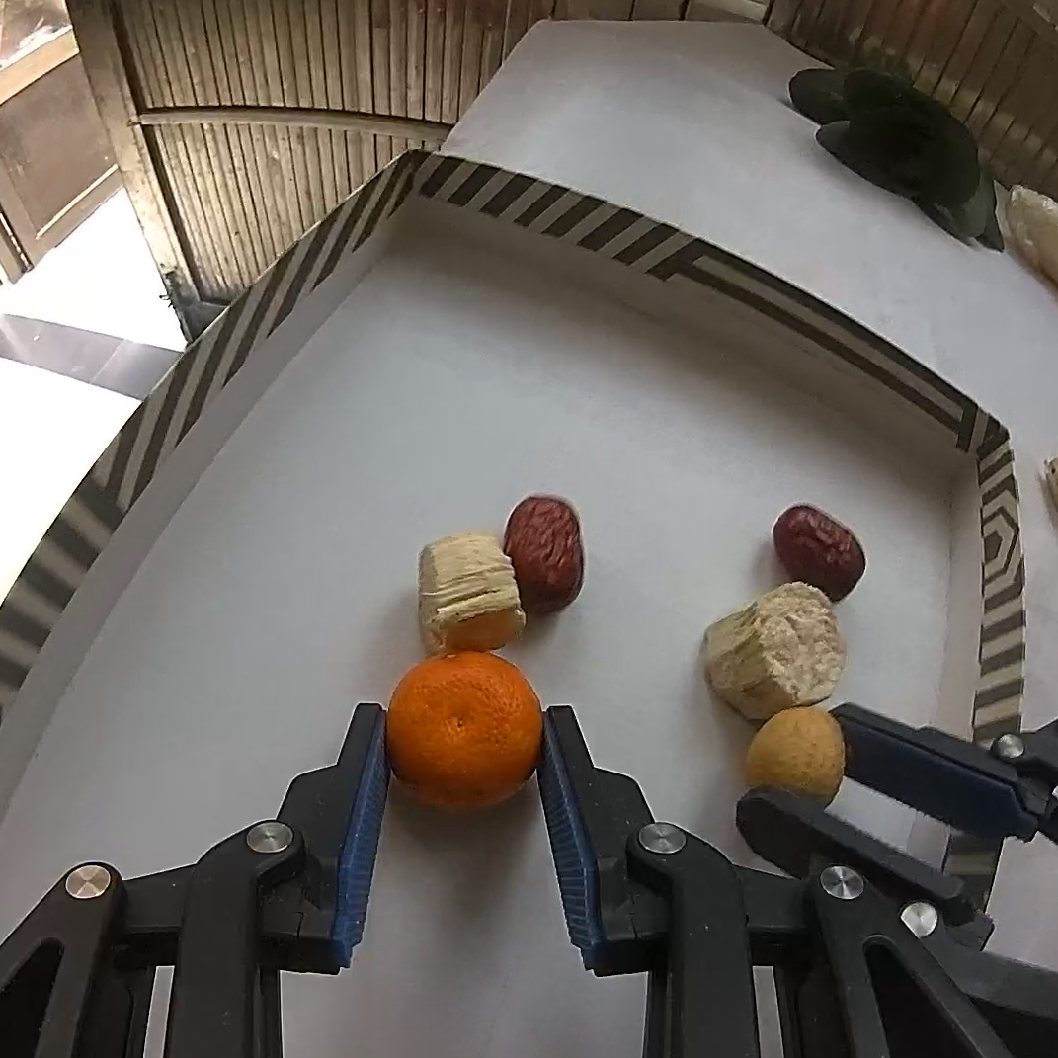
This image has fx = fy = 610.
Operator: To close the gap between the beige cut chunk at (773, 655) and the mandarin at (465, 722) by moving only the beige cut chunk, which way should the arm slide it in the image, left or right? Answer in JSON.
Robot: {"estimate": "left"}
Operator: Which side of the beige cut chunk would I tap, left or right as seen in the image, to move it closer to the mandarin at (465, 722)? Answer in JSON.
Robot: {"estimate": "right"}
